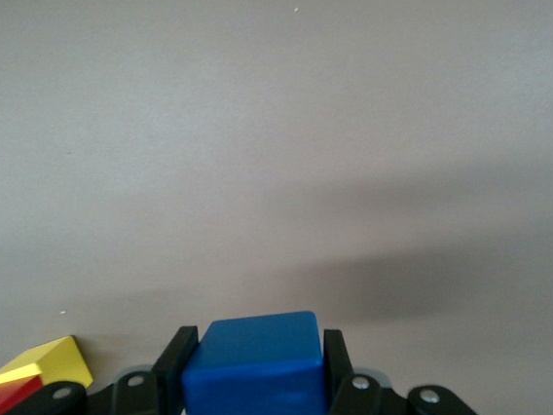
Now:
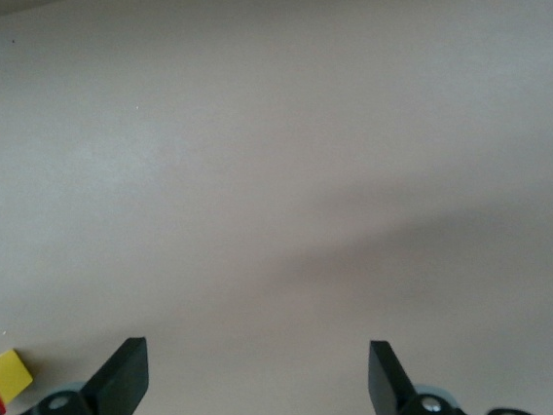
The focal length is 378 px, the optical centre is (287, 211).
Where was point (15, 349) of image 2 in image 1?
[73, 335]
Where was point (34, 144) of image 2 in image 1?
[135, 46]
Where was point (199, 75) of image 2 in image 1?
out of view
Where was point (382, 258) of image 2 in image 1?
out of view
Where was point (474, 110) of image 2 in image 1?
out of view
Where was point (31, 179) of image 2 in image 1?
[124, 99]
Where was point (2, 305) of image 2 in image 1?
[61, 274]
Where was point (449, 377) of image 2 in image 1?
out of view
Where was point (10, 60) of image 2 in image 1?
out of view
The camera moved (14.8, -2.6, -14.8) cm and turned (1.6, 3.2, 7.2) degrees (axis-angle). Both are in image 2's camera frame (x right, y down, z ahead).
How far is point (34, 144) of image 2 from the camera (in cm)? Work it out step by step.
Same point in image 1: (135, 46)
Lens distortion: small
Without the rotation = (135, 46) rotated by (-1.6, -3.2, -7.2) degrees = (92, 76)
Parallax in y = 76 - 144 = -68 px
Pixels from centre = 76 - 211 = -135 px
Depth = (focal length * move down - pixels from centre * move ahead) / parallax = (378 * (-2.6) - (-135) * (-14.8)) / (-68) = (-982.8 - 1998) / (-68) = -2980.8 / (-68) = 43.8 cm
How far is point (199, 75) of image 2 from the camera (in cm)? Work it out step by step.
Same point in image 1: out of view, so can't triangulate
Estimated depth ≈ 43.9 cm
